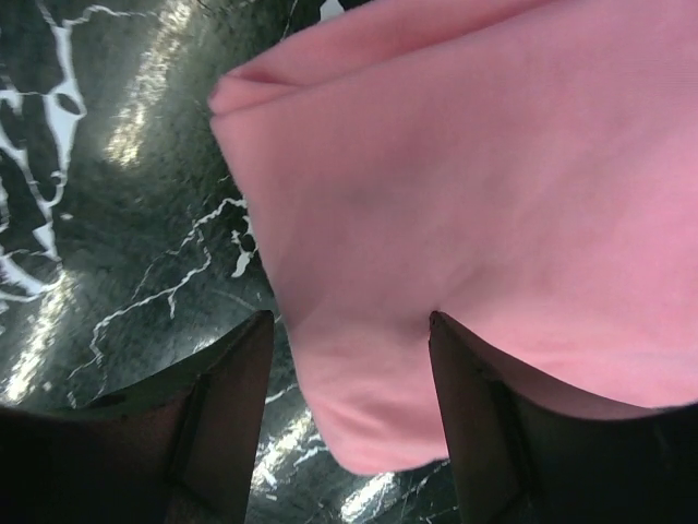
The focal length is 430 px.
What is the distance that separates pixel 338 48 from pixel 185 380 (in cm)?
9.1

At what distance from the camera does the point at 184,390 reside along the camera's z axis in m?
0.08

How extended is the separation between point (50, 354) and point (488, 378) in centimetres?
17.3

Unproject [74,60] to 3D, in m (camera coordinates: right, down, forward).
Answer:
(-0.079, -0.059, 0.120)

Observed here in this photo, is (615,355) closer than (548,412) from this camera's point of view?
No

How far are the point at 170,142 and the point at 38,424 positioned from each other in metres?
0.11

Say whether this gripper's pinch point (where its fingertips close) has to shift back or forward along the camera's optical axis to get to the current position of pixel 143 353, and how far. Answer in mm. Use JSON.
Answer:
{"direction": "forward", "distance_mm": 24}

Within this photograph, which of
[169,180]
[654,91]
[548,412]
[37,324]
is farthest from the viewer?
[37,324]

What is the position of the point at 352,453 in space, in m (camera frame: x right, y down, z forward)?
(0.000, 0.076, 0.174)

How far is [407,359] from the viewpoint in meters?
0.16

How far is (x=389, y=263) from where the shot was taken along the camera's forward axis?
0.14 m

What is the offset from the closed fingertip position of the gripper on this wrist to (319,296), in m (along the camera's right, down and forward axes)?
(-0.010, -0.009, -0.005)

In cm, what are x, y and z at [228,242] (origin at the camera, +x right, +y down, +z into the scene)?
(-4.4, -0.8, 15.1)

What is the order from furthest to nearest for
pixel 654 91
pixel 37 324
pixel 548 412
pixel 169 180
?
pixel 37 324 > pixel 169 180 > pixel 654 91 > pixel 548 412

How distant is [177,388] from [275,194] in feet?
0.21

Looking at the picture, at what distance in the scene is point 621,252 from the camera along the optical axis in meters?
0.14

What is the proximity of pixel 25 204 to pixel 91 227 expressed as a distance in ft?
0.07

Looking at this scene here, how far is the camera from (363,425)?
165 millimetres

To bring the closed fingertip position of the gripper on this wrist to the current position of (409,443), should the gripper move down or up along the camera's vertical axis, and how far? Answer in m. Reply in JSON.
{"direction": "down", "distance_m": 0.051}

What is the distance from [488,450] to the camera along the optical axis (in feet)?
0.28

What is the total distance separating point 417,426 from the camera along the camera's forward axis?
16.8cm

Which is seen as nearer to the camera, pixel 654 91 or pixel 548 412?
pixel 548 412

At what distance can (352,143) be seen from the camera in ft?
0.40

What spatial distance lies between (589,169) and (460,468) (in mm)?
92

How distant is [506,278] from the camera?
0.464 feet

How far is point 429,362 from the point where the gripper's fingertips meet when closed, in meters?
0.04

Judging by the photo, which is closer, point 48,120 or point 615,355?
point 48,120
